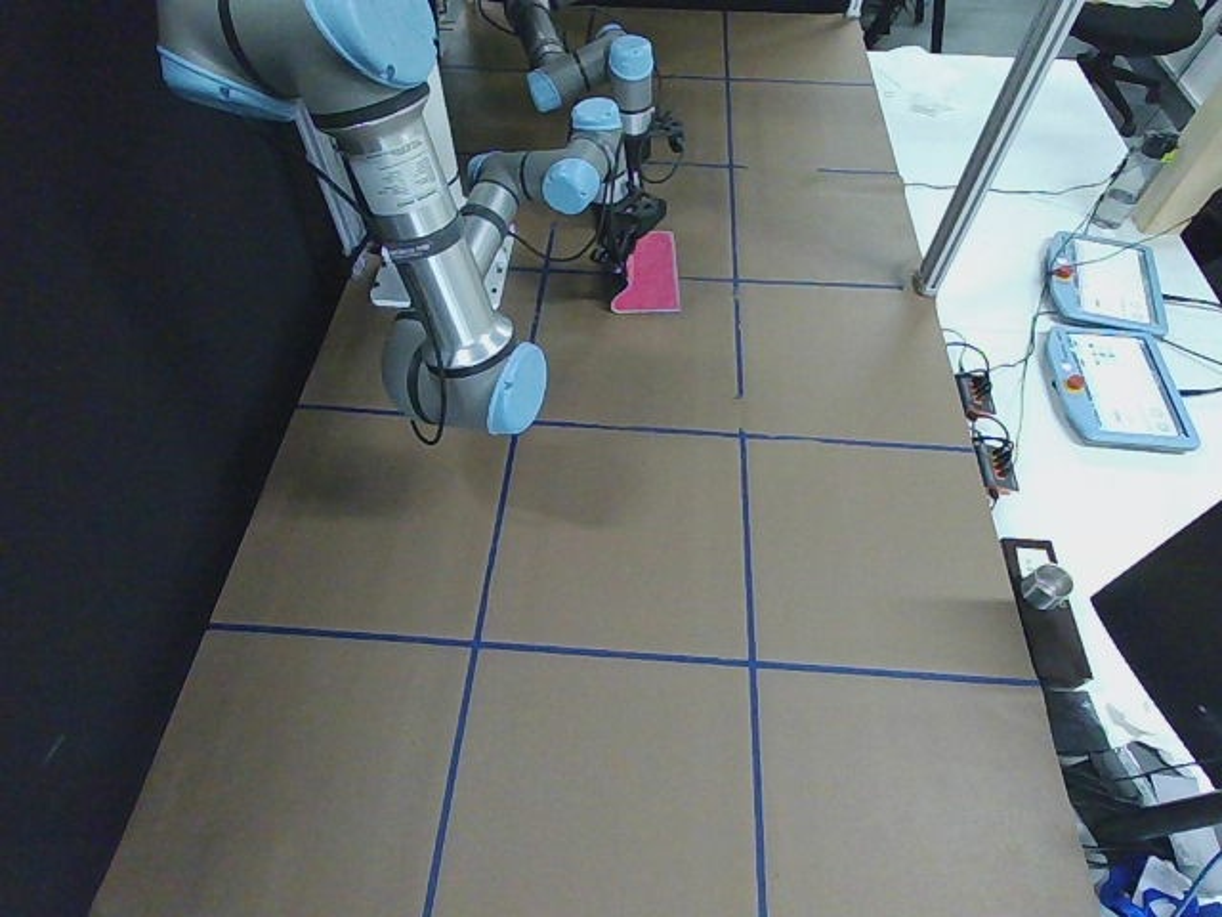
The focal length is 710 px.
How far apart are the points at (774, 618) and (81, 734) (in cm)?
96.3
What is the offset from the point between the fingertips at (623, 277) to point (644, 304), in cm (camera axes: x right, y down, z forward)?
4.3, 3.8, 6.4
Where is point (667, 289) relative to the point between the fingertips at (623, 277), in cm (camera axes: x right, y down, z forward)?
9.2, 0.1, 9.5
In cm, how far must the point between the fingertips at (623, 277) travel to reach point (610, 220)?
16.0
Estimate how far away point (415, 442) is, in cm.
122.0
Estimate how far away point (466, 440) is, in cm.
122.7
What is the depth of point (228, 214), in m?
1.141
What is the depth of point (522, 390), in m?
0.863
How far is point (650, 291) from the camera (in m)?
1.443
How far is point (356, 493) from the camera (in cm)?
116.8
